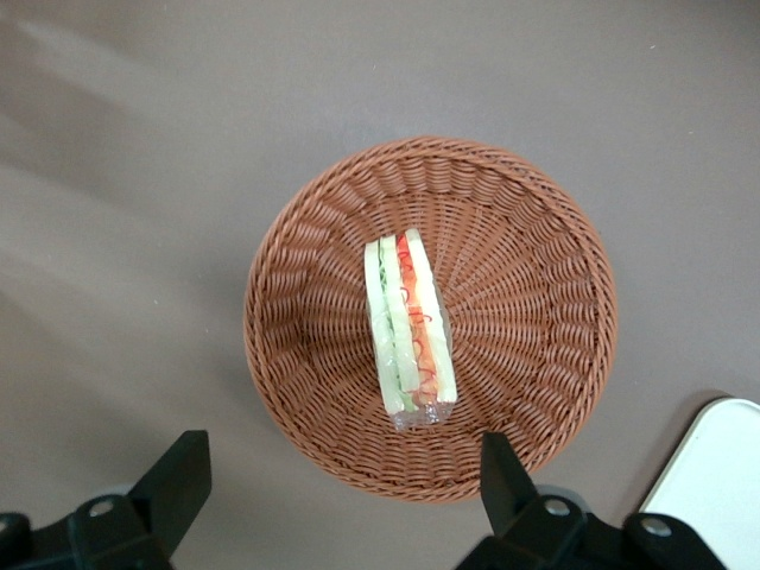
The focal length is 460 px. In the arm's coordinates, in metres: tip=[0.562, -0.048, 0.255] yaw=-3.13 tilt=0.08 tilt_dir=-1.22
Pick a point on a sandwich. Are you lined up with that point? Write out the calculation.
Sandwich: at (409, 328)
Where the gripper would land: (370, 345)
Gap right in the image ~ 0.027 m
Gap up in the image ~ 0.011 m
Image right, in the arm's axes = (cos(yaw), sin(yaw)) = (cos(-3.13), sin(-3.13)) = (-1.000, -0.012)
Image up, in the arm's axes = (-sin(yaw), cos(yaw)) = (0.012, -1.000)
Move = gap right * image right + gap up * image up = 0.027 * (-1.000, -0.012) + 0.011 * (0.012, -1.000) = (-0.027, -0.011) m
New position = tip + move = (0.562, -0.048) + (-0.027, -0.011) = (0.535, -0.059) m
Length of the move = sqrt((-0.027)**2 + (-0.011)**2) = 0.029 m
Lined up (within 0.02 m)? 0.029 >= 0.02, so no
